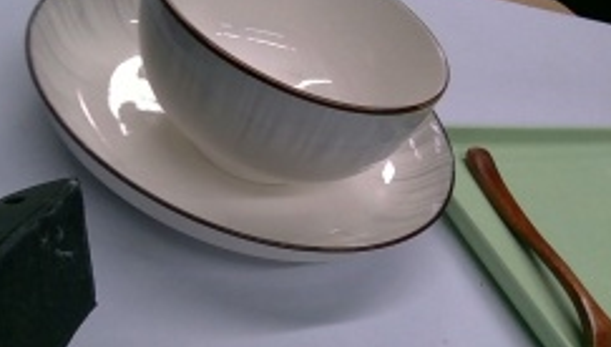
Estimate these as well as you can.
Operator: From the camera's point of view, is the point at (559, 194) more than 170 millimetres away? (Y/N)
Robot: Y
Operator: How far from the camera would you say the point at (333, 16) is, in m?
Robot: 0.248 metres
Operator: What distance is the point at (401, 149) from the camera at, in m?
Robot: 0.268 metres
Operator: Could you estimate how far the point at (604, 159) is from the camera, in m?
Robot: 0.385 metres
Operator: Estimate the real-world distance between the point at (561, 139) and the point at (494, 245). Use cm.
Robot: 16.4 centimetres
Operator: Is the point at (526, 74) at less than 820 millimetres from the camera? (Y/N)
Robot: Y
